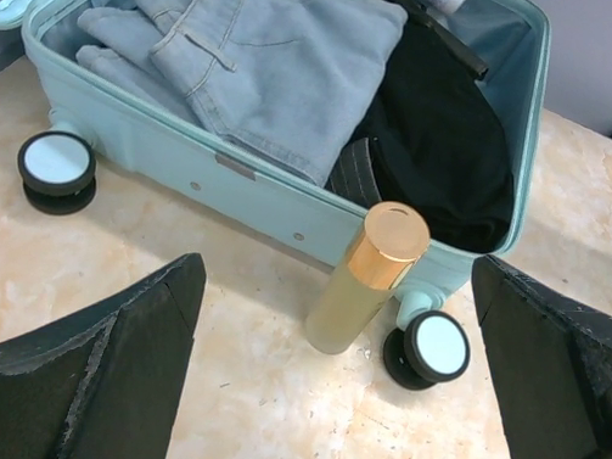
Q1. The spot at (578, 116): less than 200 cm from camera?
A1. yes

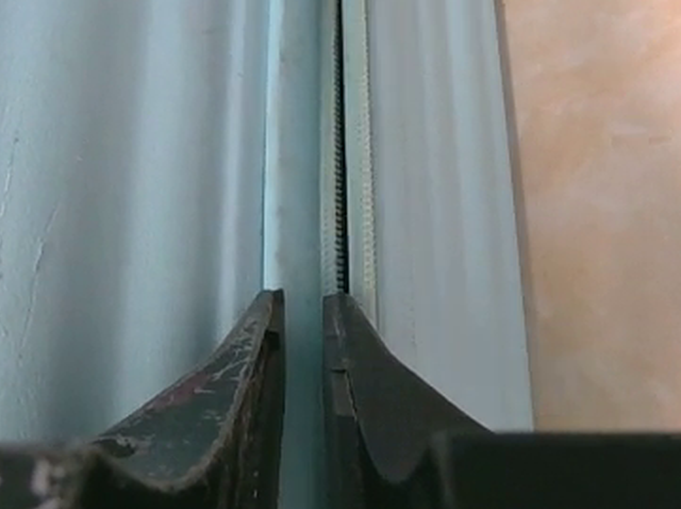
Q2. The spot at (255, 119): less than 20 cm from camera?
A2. yes

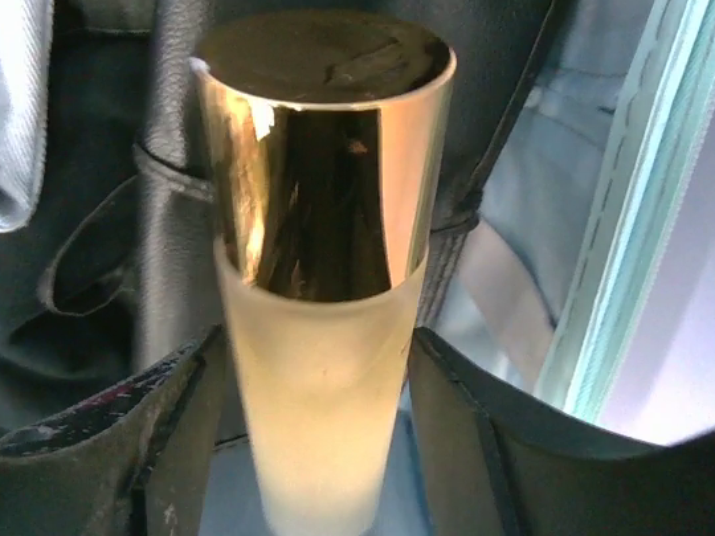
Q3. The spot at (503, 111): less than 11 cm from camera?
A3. no

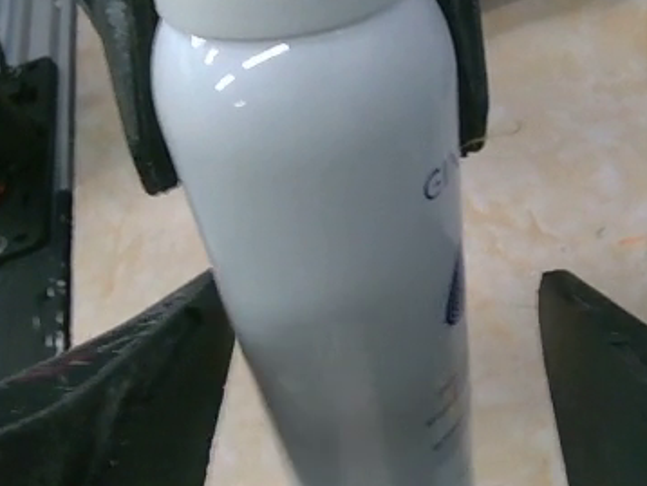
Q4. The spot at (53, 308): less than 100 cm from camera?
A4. yes

